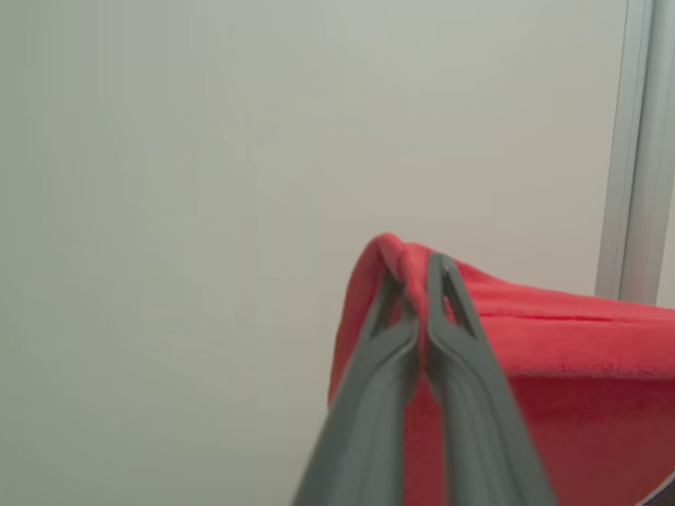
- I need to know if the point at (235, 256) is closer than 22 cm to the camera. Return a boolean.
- false
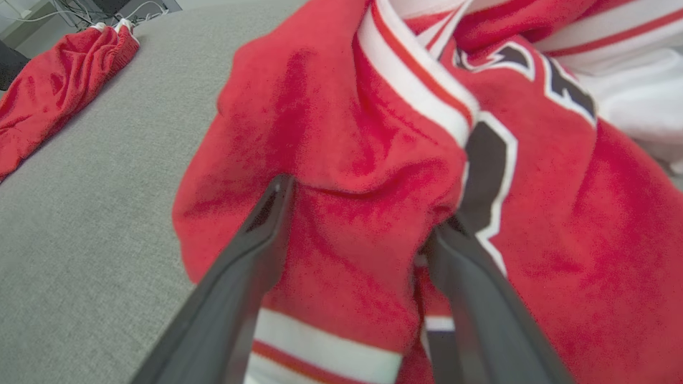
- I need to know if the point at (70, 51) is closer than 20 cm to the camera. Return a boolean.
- false
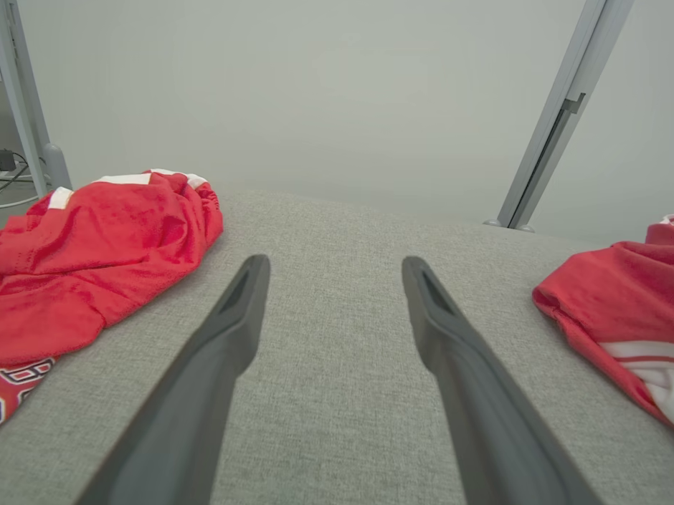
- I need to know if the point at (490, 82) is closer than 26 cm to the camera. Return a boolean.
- false
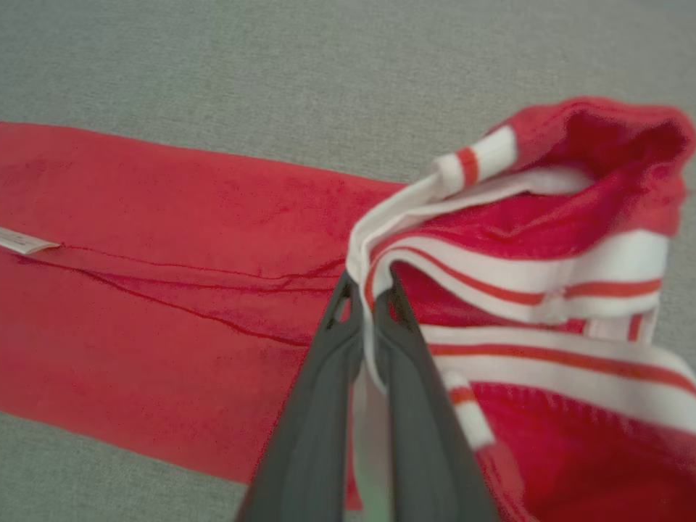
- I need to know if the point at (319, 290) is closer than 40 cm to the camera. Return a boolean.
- true
